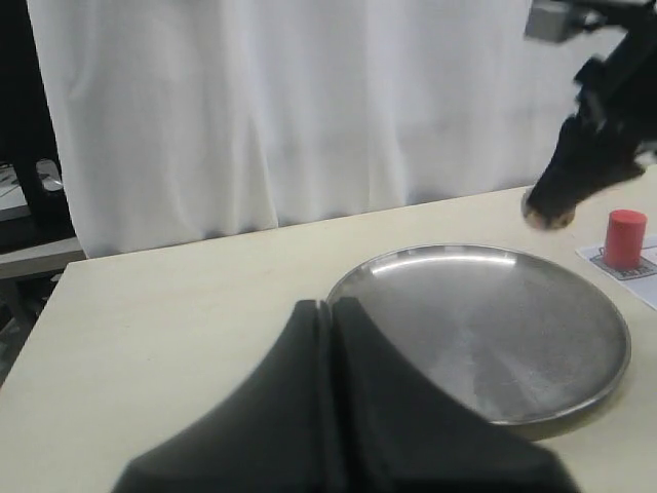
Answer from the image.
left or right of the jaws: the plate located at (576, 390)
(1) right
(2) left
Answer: (1)
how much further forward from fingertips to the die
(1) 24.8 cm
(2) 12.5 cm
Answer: (1)
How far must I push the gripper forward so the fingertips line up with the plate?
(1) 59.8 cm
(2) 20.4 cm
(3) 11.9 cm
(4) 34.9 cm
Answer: (2)
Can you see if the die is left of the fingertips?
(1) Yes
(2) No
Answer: (2)
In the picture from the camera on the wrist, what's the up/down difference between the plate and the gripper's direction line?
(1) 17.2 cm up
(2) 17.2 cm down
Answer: (2)
